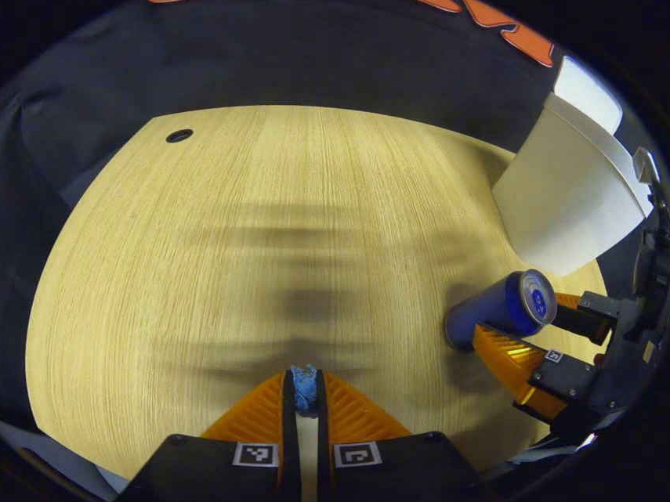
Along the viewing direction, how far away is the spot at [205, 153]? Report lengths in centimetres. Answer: 29.5 centimetres
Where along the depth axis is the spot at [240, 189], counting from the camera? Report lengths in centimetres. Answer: 26.2 centimetres
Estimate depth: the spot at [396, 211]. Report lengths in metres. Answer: 0.281 metres
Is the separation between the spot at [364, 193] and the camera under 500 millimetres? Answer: yes
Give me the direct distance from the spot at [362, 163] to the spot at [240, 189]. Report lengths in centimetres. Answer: 16.4 centimetres
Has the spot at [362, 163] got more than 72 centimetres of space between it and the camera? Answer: no
